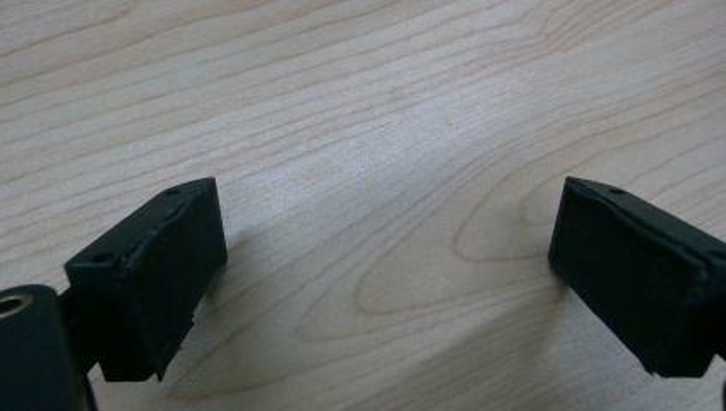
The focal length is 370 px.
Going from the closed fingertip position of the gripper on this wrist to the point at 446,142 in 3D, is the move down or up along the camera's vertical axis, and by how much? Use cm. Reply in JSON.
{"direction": "up", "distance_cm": 2.1}

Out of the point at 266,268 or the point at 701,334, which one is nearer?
the point at 701,334

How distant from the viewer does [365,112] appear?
0.12m

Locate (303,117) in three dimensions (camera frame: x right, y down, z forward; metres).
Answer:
(-0.019, -0.028, 0.116)

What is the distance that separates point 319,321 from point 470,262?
0.04 meters

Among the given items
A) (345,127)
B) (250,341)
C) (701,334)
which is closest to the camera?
(701,334)

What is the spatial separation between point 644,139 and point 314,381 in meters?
0.12

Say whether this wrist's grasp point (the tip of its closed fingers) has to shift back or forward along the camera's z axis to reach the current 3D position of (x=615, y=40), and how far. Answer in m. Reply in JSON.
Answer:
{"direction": "forward", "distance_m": 0.019}

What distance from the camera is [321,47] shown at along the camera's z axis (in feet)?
0.42

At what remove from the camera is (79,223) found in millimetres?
102

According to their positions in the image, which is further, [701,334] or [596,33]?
[596,33]

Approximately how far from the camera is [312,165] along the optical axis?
110 millimetres

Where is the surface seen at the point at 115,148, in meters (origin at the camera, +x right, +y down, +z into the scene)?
(-0.075, -0.017, 0.111)

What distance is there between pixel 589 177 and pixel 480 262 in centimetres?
4.4

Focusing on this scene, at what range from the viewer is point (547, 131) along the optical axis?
0.12m

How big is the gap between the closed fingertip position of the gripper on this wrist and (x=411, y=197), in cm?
0.8

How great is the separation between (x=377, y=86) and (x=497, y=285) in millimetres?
71

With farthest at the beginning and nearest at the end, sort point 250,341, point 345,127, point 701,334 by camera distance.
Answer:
point 345,127 > point 250,341 > point 701,334

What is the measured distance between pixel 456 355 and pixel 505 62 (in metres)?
0.10

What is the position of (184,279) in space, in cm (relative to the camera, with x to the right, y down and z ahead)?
(-3.5, 1.4, 7.2)

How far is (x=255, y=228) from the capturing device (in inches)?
4.02

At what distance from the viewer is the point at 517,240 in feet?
0.33

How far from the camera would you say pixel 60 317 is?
5.4 cm

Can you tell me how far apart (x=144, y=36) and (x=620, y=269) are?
15.6cm

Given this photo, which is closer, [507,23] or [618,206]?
[618,206]

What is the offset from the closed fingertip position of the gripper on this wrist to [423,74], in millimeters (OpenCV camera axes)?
(10, -46, 12)

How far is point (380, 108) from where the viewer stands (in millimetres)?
118
